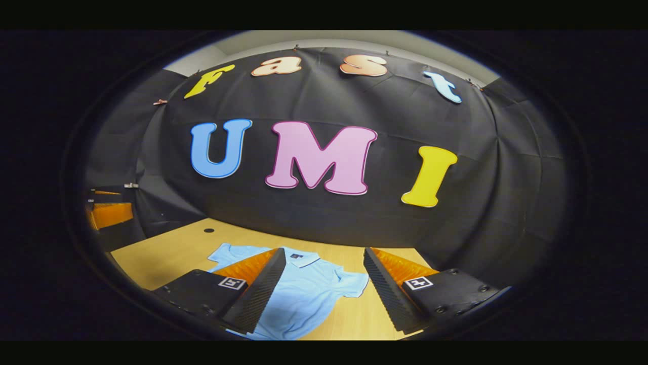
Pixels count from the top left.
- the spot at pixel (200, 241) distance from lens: 49.9 centimetres
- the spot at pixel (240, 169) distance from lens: 55.4 centimetres
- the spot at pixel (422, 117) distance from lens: 41.2 centimetres
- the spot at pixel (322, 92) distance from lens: 42.4 centimetres
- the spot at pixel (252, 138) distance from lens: 50.5 centimetres
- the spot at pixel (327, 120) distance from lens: 46.8 centimetres
